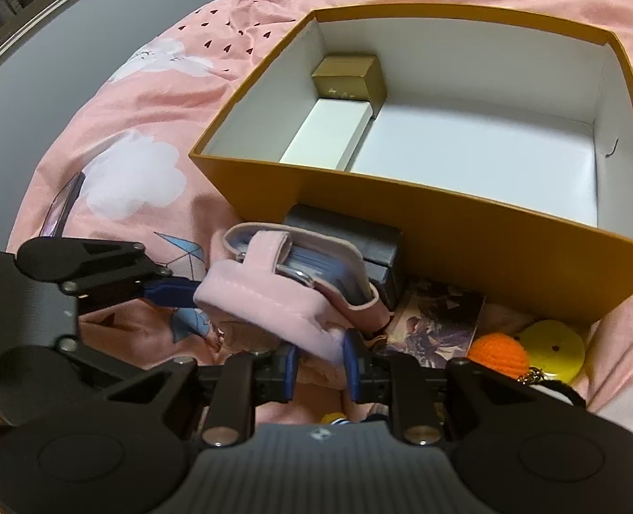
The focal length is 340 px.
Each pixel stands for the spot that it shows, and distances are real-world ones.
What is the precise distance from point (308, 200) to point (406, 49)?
21.3 centimetres

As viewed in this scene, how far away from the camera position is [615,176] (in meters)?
0.18

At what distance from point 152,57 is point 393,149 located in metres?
0.41

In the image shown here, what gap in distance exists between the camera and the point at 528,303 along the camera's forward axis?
195 millimetres

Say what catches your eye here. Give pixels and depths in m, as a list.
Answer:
- orange knitted ball (499, 354): 0.170 m
- gold box (352, 76): 0.303 m
- yellow round toy (554, 350): 0.181 m
- white box (329, 138): 0.313 m
- picture card (434, 327): 0.210 m
- dark grey box (375, 244): 0.192 m

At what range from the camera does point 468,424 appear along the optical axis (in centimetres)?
6.3

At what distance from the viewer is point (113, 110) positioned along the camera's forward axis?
33.5 centimetres

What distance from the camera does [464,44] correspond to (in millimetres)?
255

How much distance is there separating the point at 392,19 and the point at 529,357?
30.9 cm

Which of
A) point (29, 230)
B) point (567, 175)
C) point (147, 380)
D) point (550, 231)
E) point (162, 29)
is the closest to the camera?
point (147, 380)

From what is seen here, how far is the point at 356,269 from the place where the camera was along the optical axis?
0.14 m

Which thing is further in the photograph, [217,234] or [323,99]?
[323,99]

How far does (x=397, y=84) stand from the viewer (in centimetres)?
34.0

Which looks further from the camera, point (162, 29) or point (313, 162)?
point (162, 29)

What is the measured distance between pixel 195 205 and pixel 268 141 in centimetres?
9.0

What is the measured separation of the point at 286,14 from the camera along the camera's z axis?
0.49m

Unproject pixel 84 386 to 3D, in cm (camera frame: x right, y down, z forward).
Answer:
(-9.2, 5.1, 10.6)

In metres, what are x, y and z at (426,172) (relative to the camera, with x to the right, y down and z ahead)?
(0.097, -0.076, 0.290)
